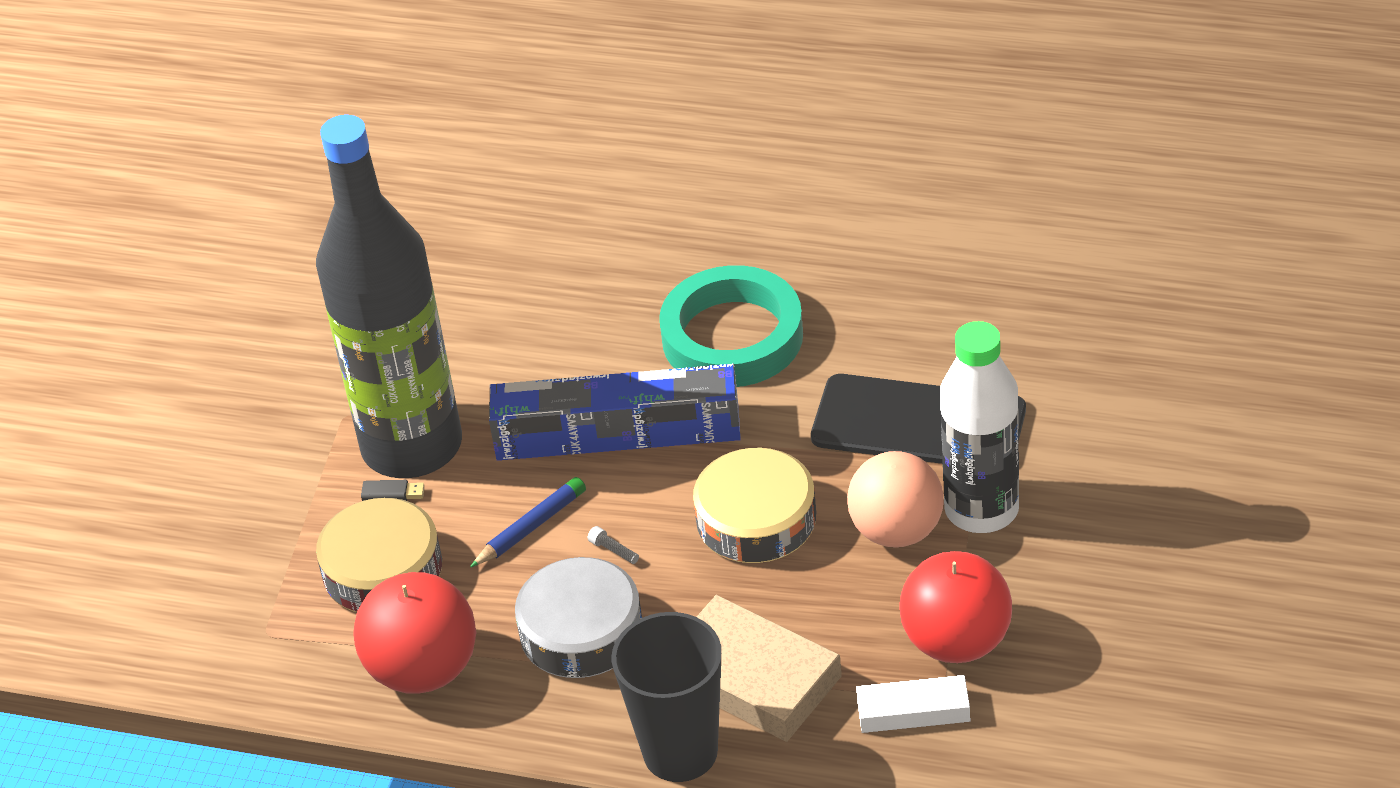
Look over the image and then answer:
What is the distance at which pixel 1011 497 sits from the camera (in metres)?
2.101

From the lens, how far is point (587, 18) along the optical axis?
100.56 inches

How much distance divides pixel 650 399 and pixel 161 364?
1.304ft

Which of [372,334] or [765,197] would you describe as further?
[765,197]

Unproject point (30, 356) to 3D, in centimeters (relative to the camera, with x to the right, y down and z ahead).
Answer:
(-51.4, -2.9, 232.0)

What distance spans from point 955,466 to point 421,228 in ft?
1.751

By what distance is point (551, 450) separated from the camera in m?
2.195

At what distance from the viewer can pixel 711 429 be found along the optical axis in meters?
2.186

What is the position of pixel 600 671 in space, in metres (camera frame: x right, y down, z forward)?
(-0.067, 0.188, 2.047)

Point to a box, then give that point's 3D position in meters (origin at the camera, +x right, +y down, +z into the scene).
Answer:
(614, 412), at (-0.061, 0.013, 2.169)

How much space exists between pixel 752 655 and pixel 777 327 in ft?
1.028

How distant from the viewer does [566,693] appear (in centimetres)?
204.5

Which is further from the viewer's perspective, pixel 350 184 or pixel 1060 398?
pixel 1060 398

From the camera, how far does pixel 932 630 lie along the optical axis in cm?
199.4

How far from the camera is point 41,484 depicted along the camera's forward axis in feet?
7.295

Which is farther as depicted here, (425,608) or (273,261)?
(273,261)

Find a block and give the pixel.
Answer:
(913, 703)

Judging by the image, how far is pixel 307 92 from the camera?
8.255 ft

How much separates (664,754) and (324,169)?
698mm
